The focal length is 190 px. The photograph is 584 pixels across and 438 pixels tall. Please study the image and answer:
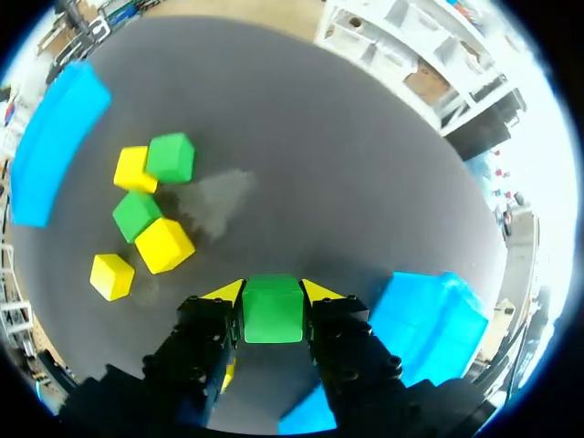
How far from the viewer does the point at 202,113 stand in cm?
16.1

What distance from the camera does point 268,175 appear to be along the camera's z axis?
0.157 metres

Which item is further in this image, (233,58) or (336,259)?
(233,58)

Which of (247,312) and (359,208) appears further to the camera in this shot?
(359,208)

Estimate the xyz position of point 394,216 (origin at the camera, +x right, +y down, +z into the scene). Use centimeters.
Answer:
(10.9, 0.3, 16.2)

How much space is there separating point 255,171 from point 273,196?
0.026 m

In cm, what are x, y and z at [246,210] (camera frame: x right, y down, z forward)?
(-2.7, -0.2, 15.2)

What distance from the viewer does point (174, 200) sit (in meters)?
0.148

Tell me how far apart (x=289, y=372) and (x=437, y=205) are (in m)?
0.236

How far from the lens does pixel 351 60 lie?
0.190 metres

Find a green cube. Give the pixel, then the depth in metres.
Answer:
(273, 312), 0.088 metres

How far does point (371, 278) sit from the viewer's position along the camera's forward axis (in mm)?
152

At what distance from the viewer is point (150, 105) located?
0.158 meters

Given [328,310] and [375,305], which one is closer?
[328,310]

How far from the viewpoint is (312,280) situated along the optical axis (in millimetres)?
148

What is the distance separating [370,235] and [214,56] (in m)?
0.276

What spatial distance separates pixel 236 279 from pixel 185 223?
6.2 cm

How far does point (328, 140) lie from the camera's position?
16.6 cm
